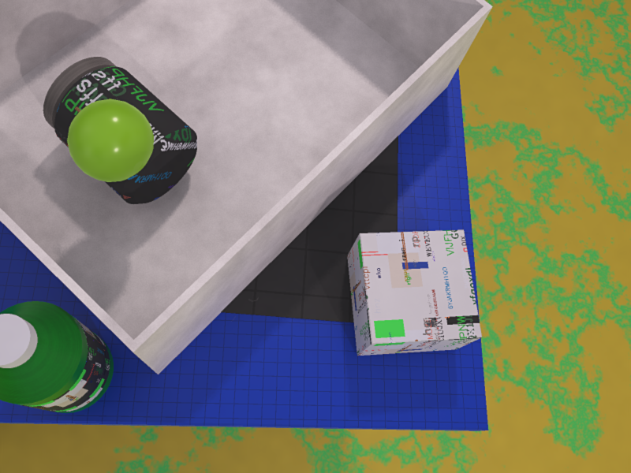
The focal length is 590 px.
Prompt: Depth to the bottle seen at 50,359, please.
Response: Roughly 14.6 in.

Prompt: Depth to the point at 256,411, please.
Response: Roughly 19.2 in.

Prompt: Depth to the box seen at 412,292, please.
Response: Roughly 18.6 in.

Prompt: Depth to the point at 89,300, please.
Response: Roughly 15.1 in.

